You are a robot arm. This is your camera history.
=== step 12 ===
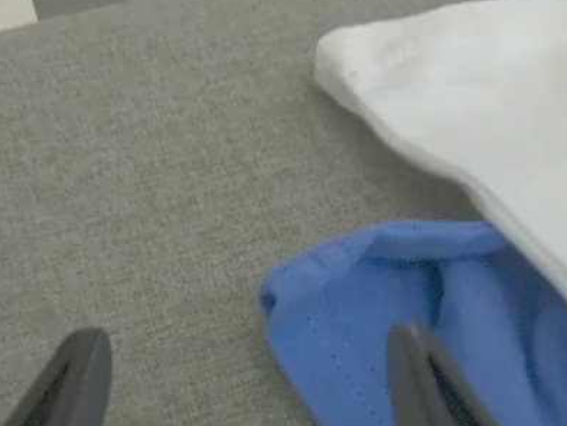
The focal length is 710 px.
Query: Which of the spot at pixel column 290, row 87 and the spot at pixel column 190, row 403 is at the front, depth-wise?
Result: The spot at pixel column 190, row 403.
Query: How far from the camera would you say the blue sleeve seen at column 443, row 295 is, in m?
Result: 0.163 m.
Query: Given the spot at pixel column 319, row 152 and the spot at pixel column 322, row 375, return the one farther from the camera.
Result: The spot at pixel column 319, row 152.
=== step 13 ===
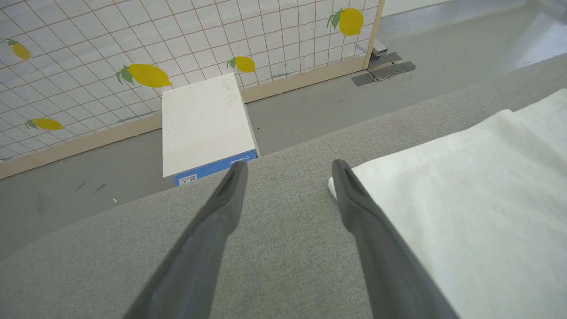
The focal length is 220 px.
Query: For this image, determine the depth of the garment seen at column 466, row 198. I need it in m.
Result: 0.183 m.
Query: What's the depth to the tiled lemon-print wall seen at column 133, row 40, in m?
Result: 0.499 m.
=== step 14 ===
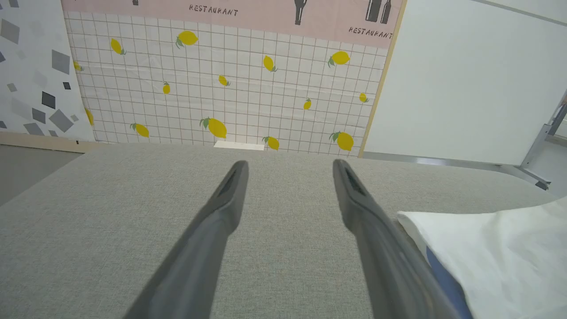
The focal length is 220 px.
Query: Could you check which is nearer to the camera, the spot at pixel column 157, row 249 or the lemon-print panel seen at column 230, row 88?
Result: The spot at pixel column 157, row 249.
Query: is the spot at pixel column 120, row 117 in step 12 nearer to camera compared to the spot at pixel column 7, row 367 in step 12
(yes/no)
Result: No.
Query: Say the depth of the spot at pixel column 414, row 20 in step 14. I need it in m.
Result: 0.942 m.
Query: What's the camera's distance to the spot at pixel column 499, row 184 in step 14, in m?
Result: 0.475 m.
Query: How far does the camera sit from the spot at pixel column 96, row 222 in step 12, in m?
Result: 0.169 m.
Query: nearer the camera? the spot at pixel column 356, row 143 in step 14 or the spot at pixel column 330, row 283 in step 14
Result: The spot at pixel column 330, row 283 in step 14.
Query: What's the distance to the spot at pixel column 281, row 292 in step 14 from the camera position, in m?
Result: 0.211 m.
